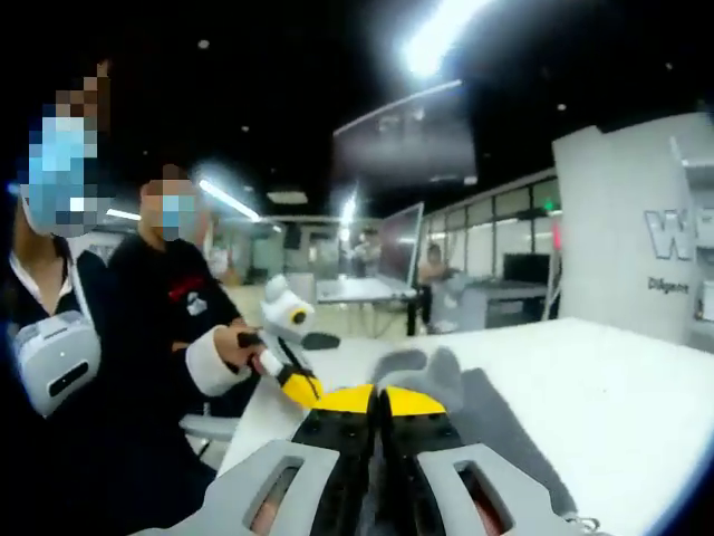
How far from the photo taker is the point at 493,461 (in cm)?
4.7

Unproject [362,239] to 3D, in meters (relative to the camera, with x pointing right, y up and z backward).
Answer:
(-0.203, 0.795, -4.822)

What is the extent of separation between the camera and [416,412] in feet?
0.264

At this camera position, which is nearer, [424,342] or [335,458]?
[335,458]

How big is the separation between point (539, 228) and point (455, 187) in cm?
339.2

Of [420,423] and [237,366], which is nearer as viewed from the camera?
[420,423]

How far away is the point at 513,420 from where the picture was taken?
233mm

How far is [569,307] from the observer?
1.922 metres

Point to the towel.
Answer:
(430,375)

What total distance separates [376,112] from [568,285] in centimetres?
256.7

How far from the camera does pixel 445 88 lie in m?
0.512

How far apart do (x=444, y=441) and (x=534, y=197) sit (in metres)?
4.074

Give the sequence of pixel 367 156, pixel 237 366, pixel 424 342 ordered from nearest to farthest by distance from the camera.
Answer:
pixel 237 366 → pixel 424 342 → pixel 367 156

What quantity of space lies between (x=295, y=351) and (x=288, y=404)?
86 millimetres

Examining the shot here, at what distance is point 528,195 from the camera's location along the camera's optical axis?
3.075 meters

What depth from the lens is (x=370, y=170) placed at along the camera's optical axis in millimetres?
763

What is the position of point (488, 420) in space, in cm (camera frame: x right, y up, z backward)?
(15.4, -18.8, -24.4)

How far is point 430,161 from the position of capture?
23.34 inches
